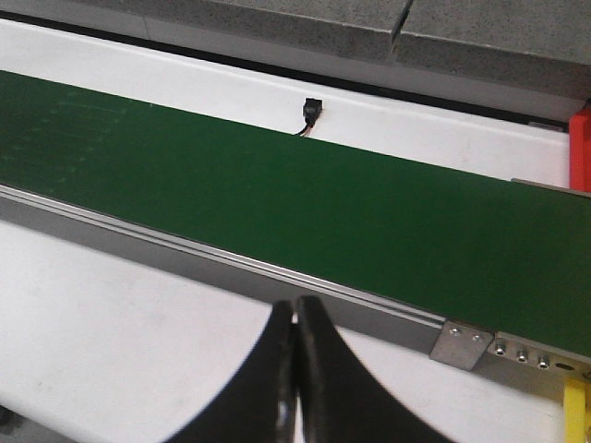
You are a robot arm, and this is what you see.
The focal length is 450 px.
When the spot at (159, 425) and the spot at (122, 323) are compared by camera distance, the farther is the spot at (122, 323).
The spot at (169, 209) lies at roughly 399 millimeters from the camera.
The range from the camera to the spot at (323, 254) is 364 millimeters.
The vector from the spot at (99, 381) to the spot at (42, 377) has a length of 50 millimeters.
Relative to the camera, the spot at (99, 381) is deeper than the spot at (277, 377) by 300 millimeters.
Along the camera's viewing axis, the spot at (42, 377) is 382 millimeters out.
